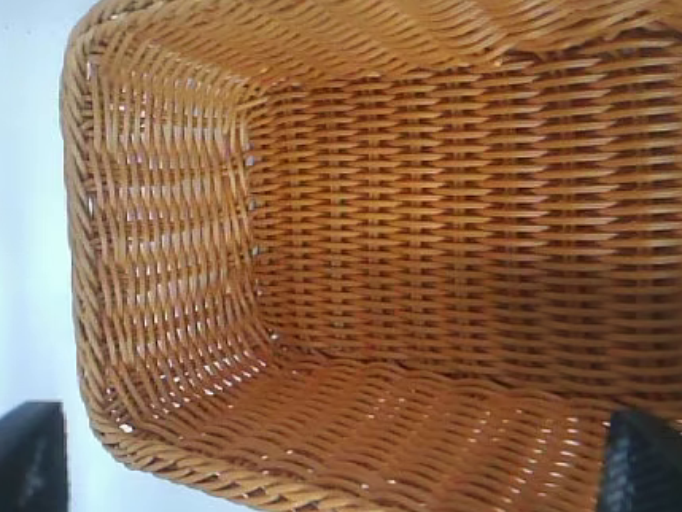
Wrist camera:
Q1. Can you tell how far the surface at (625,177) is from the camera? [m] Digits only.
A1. 0.263

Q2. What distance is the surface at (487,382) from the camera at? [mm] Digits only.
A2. 302

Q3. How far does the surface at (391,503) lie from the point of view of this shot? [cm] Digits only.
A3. 25.4

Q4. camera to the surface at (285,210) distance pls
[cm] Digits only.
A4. 36.5

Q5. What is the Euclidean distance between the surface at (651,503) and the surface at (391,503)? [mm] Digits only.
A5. 157

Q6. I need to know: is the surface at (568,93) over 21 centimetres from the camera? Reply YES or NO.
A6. YES

